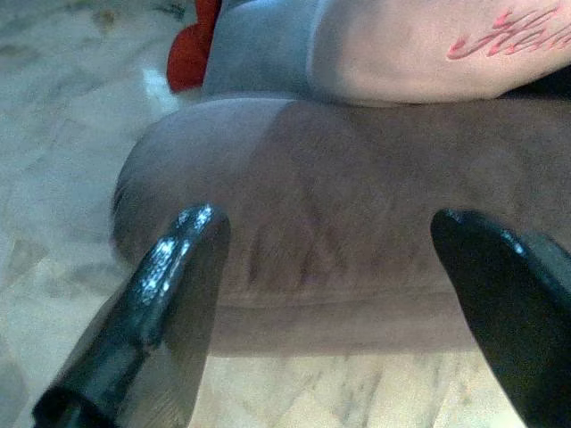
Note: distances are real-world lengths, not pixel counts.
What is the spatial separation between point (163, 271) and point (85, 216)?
0.962 meters

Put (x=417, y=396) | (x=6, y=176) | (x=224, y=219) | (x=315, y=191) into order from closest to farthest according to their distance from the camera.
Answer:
1. (x=224, y=219)
2. (x=315, y=191)
3. (x=417, y=396)
4. (x=6, y=176)

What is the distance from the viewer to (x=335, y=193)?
27.5 cm

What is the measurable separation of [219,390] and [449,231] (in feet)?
2.265

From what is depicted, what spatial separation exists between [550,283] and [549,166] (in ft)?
0.970

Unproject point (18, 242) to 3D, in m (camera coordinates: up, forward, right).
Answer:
(-0.077, 0.851, -0.634)

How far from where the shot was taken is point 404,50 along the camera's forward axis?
30.0 centimetres

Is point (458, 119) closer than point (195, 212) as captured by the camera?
No

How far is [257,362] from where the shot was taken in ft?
2.333

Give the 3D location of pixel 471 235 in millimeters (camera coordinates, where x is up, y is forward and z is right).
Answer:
(-6, 84, 43)

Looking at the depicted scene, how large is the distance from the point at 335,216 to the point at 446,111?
165mm

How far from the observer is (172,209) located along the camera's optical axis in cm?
26.8

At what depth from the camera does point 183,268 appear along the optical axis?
66mm

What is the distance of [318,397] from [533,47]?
0.634 meters

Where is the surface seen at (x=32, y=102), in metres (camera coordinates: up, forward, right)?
(0.341, 1.143, -0.806)

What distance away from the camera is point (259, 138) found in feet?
1.013

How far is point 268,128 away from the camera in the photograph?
12.53 inches

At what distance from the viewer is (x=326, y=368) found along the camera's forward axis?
0.712 m

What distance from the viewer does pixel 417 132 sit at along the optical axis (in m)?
0.316

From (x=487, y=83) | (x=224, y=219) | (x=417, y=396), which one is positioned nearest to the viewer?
(x=224, y=219)

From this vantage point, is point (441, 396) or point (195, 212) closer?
point (195, 212)

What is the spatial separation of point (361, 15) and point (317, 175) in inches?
5.16

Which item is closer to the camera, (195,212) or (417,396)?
(195,212)
